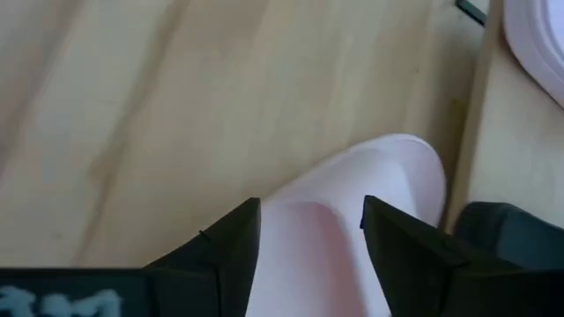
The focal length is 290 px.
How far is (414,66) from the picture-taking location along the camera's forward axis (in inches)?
9.88

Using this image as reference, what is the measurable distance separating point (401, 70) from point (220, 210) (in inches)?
7.46

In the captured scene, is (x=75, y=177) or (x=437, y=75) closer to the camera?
(x=75, y=177)

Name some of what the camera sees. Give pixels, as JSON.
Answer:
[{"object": "loose slide", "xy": [352, 211]}]

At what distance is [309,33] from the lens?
213mm

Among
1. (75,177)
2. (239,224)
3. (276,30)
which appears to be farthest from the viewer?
(276,30)

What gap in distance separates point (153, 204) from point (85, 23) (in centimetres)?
11.0

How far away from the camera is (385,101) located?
0.236 metres

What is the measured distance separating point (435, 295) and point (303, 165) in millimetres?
144

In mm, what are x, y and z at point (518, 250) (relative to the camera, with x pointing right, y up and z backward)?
(147, -56, -176)

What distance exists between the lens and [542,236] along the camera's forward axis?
0.184m

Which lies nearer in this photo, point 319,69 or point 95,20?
point 95,20

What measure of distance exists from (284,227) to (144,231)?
0.081 m

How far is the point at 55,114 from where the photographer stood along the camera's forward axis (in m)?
0.153

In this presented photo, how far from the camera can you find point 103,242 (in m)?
0.158

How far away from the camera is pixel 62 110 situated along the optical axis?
154mm

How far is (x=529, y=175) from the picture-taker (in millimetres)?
238

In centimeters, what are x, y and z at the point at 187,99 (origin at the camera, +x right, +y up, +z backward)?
(-5.9, 3.8, -17.8)
